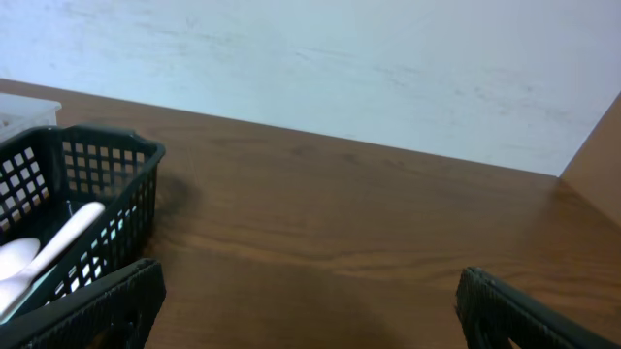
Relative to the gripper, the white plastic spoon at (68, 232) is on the left.
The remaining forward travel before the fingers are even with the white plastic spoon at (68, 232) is 7 inches.
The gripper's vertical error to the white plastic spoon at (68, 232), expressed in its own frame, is 4 inches down.
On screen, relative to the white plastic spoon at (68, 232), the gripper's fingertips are lower.
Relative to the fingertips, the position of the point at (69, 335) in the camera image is lower.
